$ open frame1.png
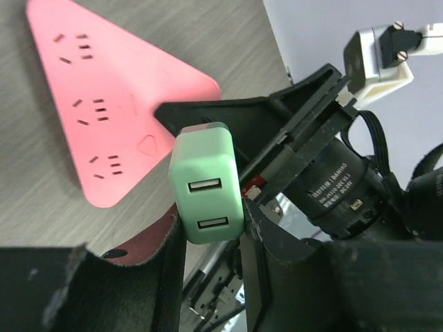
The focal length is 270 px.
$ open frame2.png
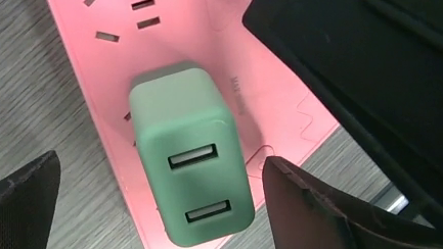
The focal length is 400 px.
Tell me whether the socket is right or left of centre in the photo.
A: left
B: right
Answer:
A
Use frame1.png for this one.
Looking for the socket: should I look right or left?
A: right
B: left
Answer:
B
